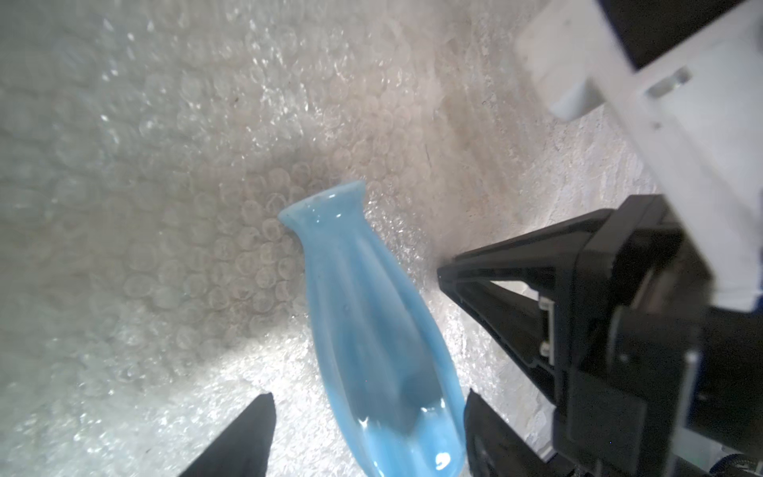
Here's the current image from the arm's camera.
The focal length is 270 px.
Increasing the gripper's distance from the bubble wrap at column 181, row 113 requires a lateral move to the right.
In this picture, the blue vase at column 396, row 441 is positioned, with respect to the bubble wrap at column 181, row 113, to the right.
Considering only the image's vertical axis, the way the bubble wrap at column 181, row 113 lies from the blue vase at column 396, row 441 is up.
